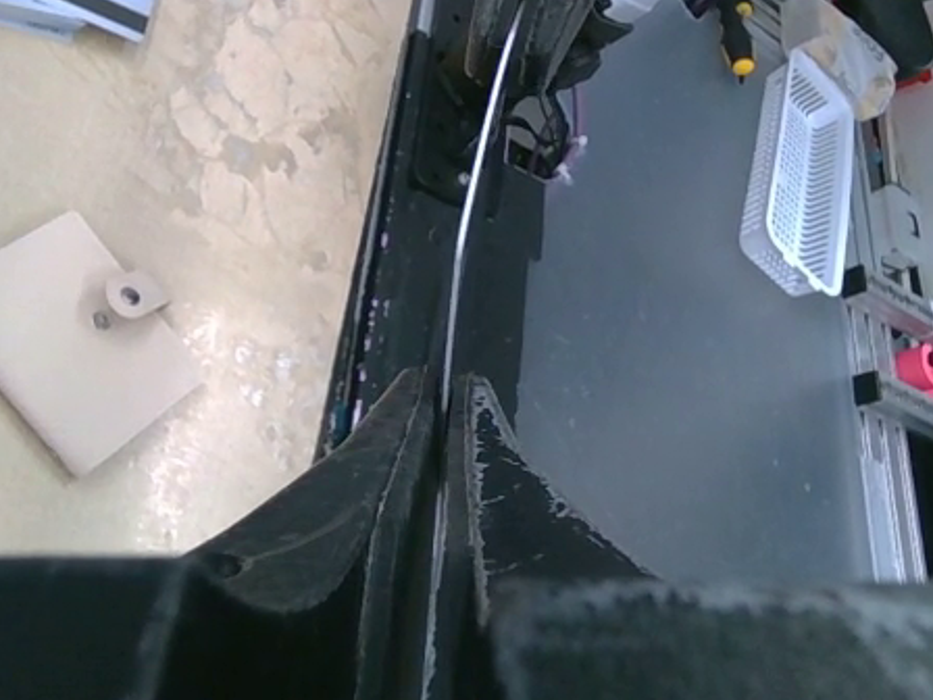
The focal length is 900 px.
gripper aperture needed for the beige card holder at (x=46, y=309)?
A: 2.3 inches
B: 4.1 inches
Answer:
B: 4.1 inches
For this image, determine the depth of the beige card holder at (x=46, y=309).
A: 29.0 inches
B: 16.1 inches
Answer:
B: 16.1 inches
